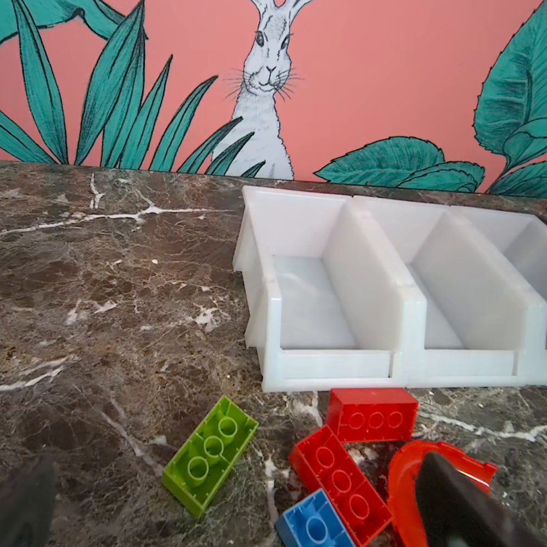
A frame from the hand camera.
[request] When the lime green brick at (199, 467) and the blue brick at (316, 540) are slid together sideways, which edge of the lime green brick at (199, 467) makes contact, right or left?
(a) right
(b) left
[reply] a
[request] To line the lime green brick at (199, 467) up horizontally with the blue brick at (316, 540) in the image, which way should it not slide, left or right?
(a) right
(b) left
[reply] b
